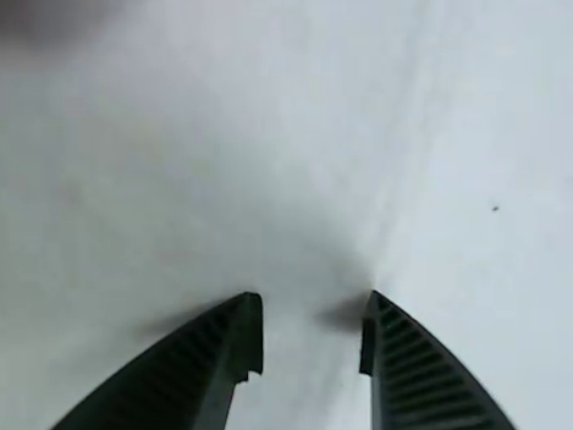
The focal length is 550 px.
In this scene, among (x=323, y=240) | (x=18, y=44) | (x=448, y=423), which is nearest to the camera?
(x=448, y=423)

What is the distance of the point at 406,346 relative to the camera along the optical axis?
0.109 metres

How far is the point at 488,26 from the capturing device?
130 mm

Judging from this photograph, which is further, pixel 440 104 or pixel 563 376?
pixel 563 376

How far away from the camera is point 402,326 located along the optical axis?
11.6 cm

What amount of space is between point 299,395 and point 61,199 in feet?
0.256

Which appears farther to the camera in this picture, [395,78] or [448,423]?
[395,78]

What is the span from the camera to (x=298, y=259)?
0.450 ft

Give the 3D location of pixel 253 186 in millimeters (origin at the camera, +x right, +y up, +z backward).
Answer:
(-8, 7, -131)

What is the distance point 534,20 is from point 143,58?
0.090 meters

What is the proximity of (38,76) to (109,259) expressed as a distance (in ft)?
0.141

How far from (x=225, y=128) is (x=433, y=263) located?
6.3 centimetres

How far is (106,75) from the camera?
11.9 cm

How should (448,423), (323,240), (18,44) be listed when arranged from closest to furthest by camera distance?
1. (448,423)
2. (18,44)
3. (323,240)

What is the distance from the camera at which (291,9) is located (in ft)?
0.401

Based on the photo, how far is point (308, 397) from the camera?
0.148 m

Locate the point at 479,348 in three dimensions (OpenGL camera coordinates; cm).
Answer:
(5.2, -3.6, -15.2)

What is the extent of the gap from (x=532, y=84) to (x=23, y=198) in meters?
0.121

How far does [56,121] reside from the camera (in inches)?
4.72

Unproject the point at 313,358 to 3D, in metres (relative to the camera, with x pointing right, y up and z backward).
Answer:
(0.007, -0.038, -0.145)

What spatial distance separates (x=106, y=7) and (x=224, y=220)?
5.2 centimetres

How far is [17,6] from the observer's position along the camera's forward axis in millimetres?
113

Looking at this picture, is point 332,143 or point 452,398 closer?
point 452,398
